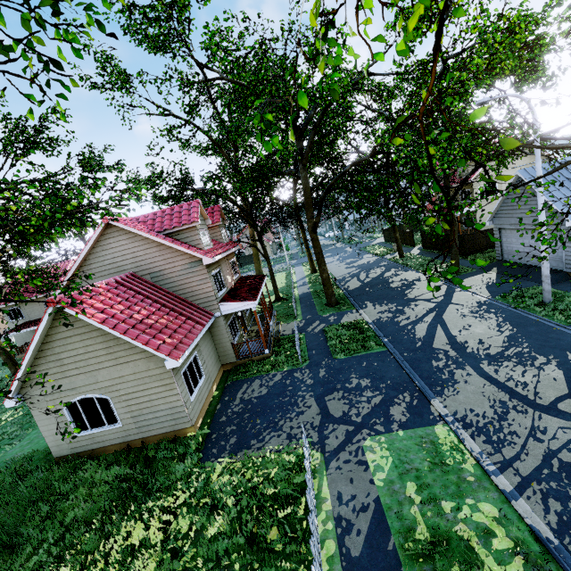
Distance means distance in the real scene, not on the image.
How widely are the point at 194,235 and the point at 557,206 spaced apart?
19976mm

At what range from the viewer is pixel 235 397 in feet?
43.3

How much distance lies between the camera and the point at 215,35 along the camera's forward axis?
21797mm

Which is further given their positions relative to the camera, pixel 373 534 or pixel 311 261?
pixel 311 261

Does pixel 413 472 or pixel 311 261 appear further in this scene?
pixel 311 261

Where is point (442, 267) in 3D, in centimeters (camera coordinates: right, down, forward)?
(1377, -160, 2497)

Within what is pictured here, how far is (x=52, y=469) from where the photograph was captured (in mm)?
11305

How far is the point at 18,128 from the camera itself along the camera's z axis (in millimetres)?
20172

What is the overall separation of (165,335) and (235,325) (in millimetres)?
6938

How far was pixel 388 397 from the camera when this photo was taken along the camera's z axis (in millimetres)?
10805

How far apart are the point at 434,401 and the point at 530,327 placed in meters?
6.84

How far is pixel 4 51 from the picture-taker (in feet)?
9.58

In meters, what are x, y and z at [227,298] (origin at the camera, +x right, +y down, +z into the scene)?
(-3.28, 0.74, 16.27)

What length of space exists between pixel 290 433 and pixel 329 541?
12.2 ft

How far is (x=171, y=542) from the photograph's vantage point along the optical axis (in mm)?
7184

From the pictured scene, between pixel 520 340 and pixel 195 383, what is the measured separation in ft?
46.5

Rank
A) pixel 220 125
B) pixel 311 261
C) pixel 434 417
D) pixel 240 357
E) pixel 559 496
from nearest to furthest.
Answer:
pixel 559 496 → pixel 434 417 → pixel 240 357 → pixel 220 125 → pixel 311 261

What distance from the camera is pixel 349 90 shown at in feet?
56.3

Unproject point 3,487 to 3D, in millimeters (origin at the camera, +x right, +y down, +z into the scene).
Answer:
(-10632, 7609, 10750)

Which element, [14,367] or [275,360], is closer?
[275,360]

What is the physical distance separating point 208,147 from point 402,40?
45587 mm

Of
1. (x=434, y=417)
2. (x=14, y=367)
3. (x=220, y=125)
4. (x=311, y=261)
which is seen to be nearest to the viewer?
(x=434, y=417)

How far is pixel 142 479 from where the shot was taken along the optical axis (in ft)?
31.4
